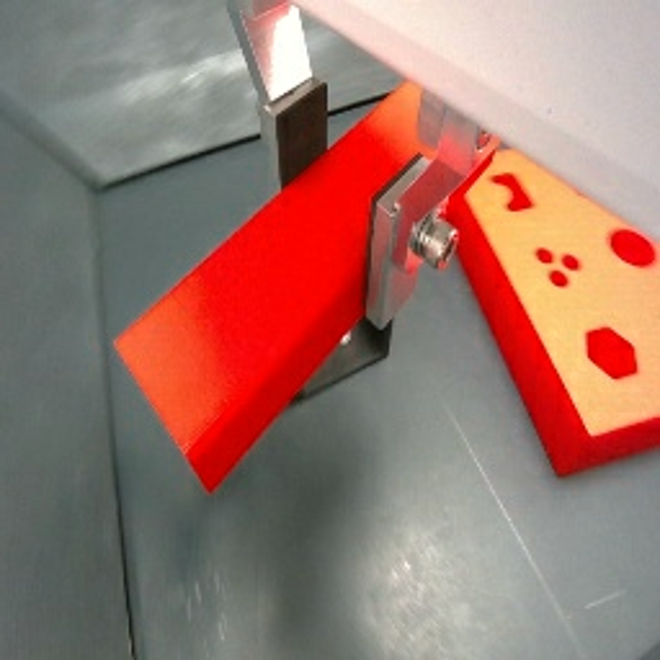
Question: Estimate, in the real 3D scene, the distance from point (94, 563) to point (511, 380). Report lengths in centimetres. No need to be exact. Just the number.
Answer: 32

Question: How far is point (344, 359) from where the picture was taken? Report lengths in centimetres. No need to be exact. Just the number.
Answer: 34

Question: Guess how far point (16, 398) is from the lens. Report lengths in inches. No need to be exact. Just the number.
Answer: 11

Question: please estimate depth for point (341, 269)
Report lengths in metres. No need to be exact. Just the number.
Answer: 0.13

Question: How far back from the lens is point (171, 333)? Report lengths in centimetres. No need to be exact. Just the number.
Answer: 12

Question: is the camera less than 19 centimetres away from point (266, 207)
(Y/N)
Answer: Y.

